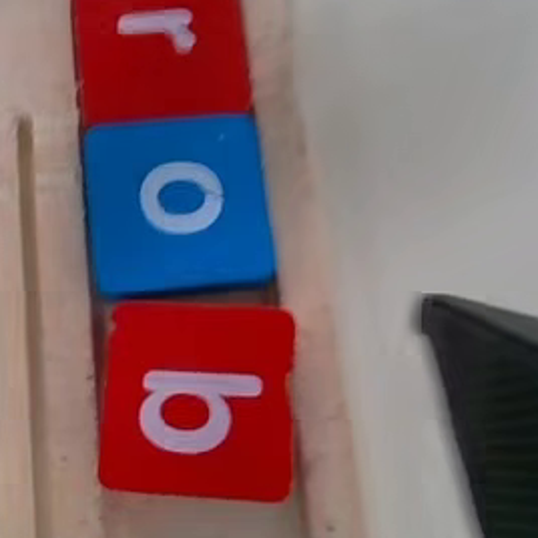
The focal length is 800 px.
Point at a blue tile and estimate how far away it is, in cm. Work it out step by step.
Position in the image: (175, 199)
Edges: (89, 213), (263, 196)
Apparent size = √((263 - 89)² + (213 - 196)²) = 175 px
Actual size ≈ 3.0 cm
Depth = focal length × actual size / apparent size = 800 × 3.0 / 175 = 13.7 cm
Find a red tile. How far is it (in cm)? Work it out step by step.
Position in the image: (197, 424)
Edges: (194, 494), (203, 305)
Apparent size = √((203 - 194)² + (494 - 305)²) = 189 px
Actual size ≈ 2.9 cm
Depth = focal length × actual size / apparent size = 800 × 2.9 / 189 = 12.3 cm
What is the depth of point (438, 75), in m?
0.150
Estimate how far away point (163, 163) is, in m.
0.140
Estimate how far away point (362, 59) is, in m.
0.151
